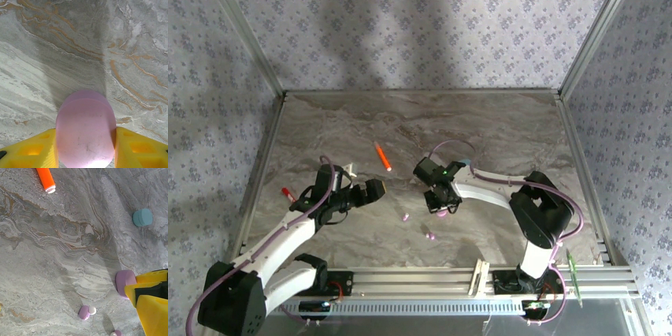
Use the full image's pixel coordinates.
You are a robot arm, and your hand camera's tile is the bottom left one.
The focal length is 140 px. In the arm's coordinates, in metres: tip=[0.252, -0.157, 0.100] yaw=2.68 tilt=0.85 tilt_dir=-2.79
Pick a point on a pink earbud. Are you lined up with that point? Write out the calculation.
Pink earbud: at (84, 312)
Going straight down, the gripper lands at: (21, 289)
Error right in the image ≈ 0.094 m
Error up in the image ≈ -0.041 m
Image right, in the arm's axes = (cos(yaw), sin(yaw)) = (cos(2.68), sin(2.68)) = (-0.895, 0.445)
Image up, in the arm's axes = (-sin(yaw), cos(yaw)) = (-0.445, -0.895)
Move = error right · image right + error up · image up = 0.094 · (-0.895, 0.445) + (-0.041) · (-0.445, -0.895) = (-0.066, 0.079) m
Goal = tip + move = (0.252, -0.157) + (-0.066, 0.079) = (0.186, -0.078) m
Length of the move = √((-0.066)² + 0.079²) = 0.103 m
Lined up (within 0.02 m)? 0.103 ≥ 0.02, so no
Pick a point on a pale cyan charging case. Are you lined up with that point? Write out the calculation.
Pale cyan charging case: at (142, 217)
Going straight down, the gripper lands at: (21, 289)
Error right in the image ≈ 0.272 m
Error up in the image ≈ 0.145 m
Image right, in the arm's axes = (cos(yaw), sin(yaw)) = (cos(2.68), sin(2.68)) = (-0.895, 0.445)
Image up, in the arm's axes = (-sin(yaw), cos(yaw)) = (-0.445, -0.895)
Move = error right · image right + error up · image up = 0.272 · (-0.895, 0.445) + 0.145 · (-0.445, -0.895) = (-0.308, -0.009) m
Goal = tip + move = (0.252, -0.157) + (-0.308, -0.009) = (-0.056, -0.166) m
Length of the move = √((-0.308)² + (-0.009)²) = 0.308 m
Lined up (within 0.02 m)? 0.308 ≥ 0.02, so no
